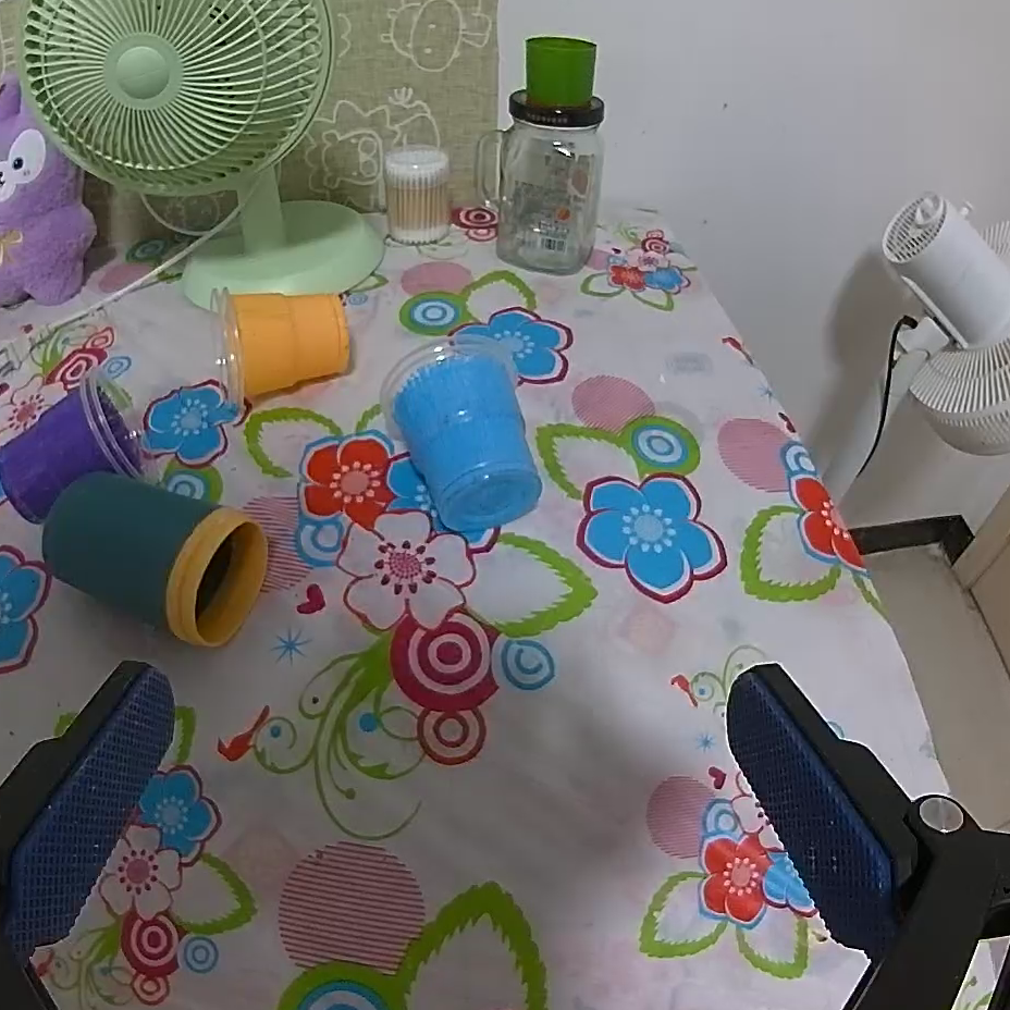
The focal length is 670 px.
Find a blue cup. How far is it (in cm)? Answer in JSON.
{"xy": [451, 404], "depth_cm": 33.0}
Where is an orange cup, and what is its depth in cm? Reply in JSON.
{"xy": [287, 340], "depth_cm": 39.3}
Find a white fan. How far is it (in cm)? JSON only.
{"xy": [1007, 355], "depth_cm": 49.3}
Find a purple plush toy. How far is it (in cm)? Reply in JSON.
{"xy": [33, 226], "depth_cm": 48.1}
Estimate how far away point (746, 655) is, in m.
0.295
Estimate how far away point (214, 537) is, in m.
0.280
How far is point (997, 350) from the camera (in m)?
0.505
